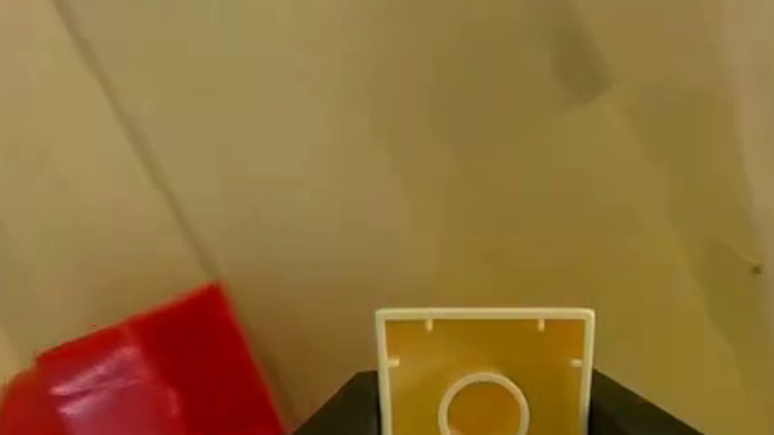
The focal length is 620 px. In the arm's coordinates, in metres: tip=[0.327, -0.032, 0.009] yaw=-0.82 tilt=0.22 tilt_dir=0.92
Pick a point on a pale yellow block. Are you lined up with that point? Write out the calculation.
Pale yellow block: pixel (486, 418)
Where the gripper would land: (488, 409)
Offset right in the image ≈ -0.001 m
Offset up in the image ≈ 0.002 m
Image right, in the arm's axes = (cos(yaw), sin(yaw)) = (cos(-0.82), sin(-0.82)) = (0.682, -0.731)
Image up, in the arm's axes = (-sin(yaw), cos(yaw)) = (0.731, 0.682)
Move = offset right * image right + offset up * image up = -0.001 * (0.682, -0.731) + 0.002 * (0.731, 0.682) = (0.001, 0.002) m
New position = tip + move = (0.327, -0.032) + (0.001, 0.002) = (0.328, -0.030) m
Length of the move = sqrt(0.001^2 + 0.002^2) = 0.002 m
Lined up (within 0.02 m)? 0.002 < 0.02, so yes
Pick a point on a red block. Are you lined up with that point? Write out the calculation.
Red block: pixel (137, 413)
Where the gripper would land: (488, 409)
Offset right in the image ≈ -0.062 m
Offset up in the image ≈ 0.000 m
Image right, in the arm's axes = (cos(yaw), sin(yaw)) = (cos(-0.82), sin(-0.82)) = (0.682, -0.731)
Image up, in the arm's axes = (-sin(yaw), cos(yaw)) = (0.731, 0.682)
Move = offset right * image right + offset up * image up = -0.062 * (0.682, -0.731) + 0.000 * (0.731, 0.682) = (-0.042, 0.045) m
New position = tip + move = (0.327, -0.032) + (-0.042, 0.045) = (0.285, 0.013) m
Length of the move = sqrt((-0.042)^2 + 0.045^2) = 0.062 m
Lined up (within 0.02 m)? 0.062 >= 0.02, so no
